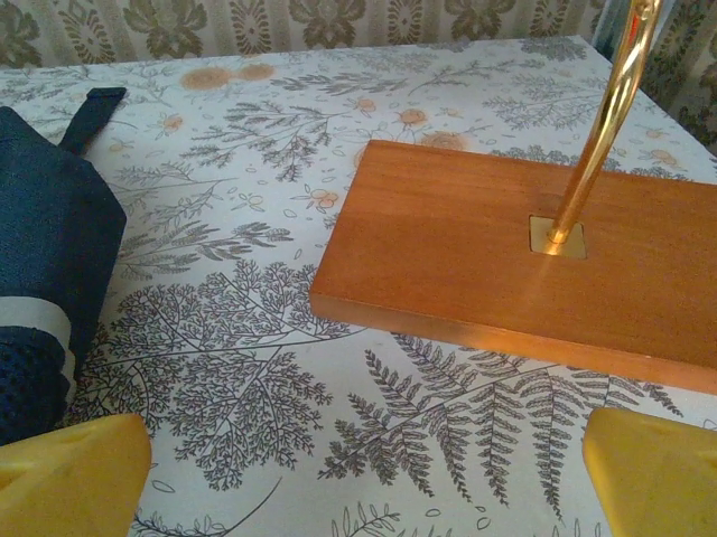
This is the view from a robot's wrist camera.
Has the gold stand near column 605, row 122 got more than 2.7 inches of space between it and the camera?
yes
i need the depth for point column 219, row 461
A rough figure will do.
The depth is 6 inches.
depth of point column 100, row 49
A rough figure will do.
About 15 inches.
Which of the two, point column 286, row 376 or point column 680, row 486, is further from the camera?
That's point column 286, row 376.
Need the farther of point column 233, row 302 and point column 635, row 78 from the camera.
The farther one is point column 233, row 302.
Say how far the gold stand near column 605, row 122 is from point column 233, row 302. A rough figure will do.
It comes to 7 inches.
